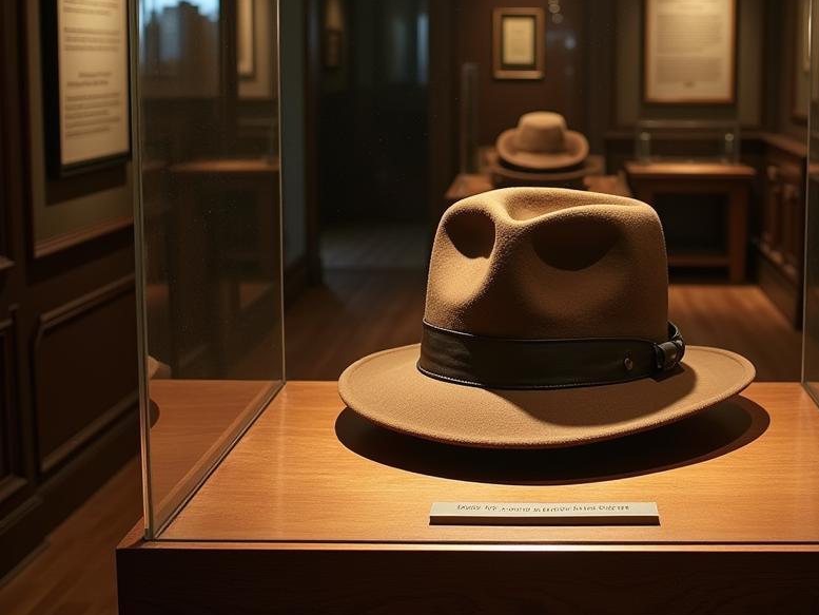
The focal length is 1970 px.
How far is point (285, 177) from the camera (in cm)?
154.6
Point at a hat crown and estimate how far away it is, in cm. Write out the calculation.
Position in the image: (549, 267)
Opposite edges: (431, 263), (666, 269)
Apparent size = √((666 − 431)² + (269 − 263)²) = 235 px
Physical size ≈ 16.5 cm
Distance from the camera = focal length × physical size ÷ apparent size = 1970 × 16.5 ÷ 235 = 138.3 cm
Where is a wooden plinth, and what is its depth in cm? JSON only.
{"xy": [544, 596], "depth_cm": 124.6}
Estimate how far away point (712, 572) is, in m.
1.245
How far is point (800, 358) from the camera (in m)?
1.611
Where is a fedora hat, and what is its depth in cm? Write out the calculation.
Position in the image: (542, 330)
Opposite edges: (342, 376), (746, 359)
Apparent size = √((746 − 342)² + (376 − 359)²) = 404 px
Physical size ≈ 28.3 cm
Distance from the camera = focal length × physical size ÷ apparent size = 1970 × 28.3 ÷ 404 = 138.0 cm
